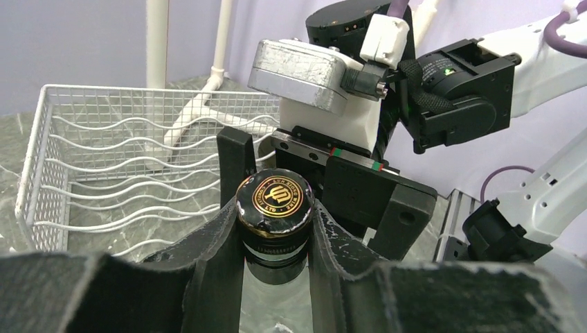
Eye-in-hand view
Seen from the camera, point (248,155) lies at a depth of 18.4cm.
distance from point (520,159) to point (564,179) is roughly 32.2cm
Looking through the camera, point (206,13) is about 74.7cm away.
